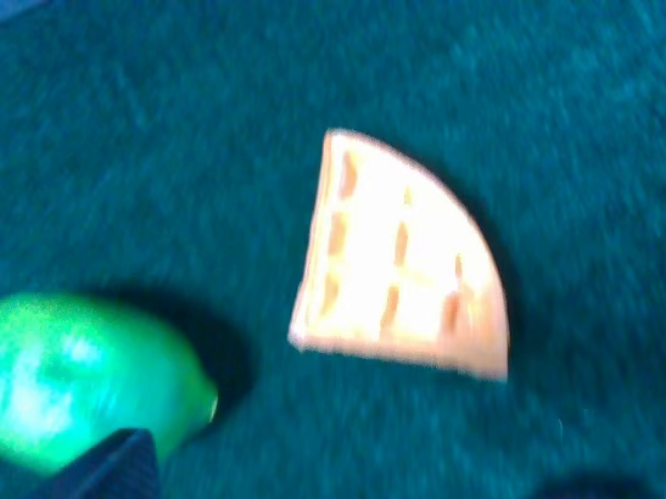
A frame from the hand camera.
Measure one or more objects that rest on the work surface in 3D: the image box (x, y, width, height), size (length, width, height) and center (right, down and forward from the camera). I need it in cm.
1. toy waffle wedge: [289, 130, 220, 250], [8.3, 8.3, 2.5], [3.2, 0.4, 29.1] cm

